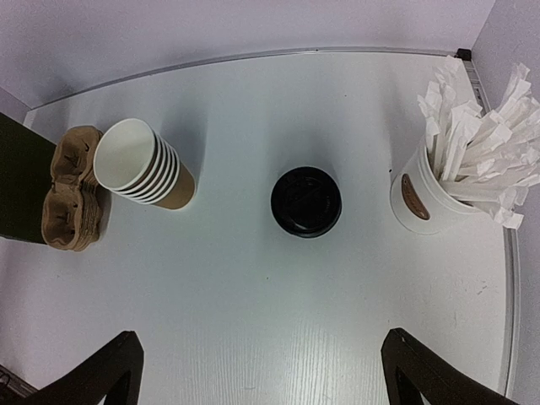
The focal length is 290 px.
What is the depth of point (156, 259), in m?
0.428
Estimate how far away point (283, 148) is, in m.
0.436
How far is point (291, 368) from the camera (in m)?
0.350
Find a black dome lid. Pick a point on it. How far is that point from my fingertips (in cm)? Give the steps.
Where the fingertips would meet: pixel (262, 351), depth ≈ 9.3 cm
Black dome lid: pixel (306, 202), depth ≈ 36.0 cm
Ahead = object depth - fingertip depth = 36.0 - 9.3 = 26.7 cm
Right of the fingertips ≈ 5.4 cm
Down from the fingertips ≈ -5.4 cm
Straight-line distance = √(ahead² + right² + down²) = √(26.7² + 5.4² + (-5.4)²) = 27.8 cm
